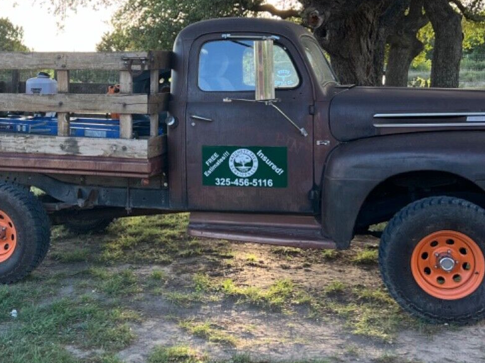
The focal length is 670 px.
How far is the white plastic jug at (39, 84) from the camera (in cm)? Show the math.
Edges: (25, 83), (57, 83)
Actual size: about 32.6 cm
Apparent size = 57 - 25 = 32 px
Distance from the camera = focal length * actual size / apparent size = 670 * 32.6 / 32 = 682.6 cm
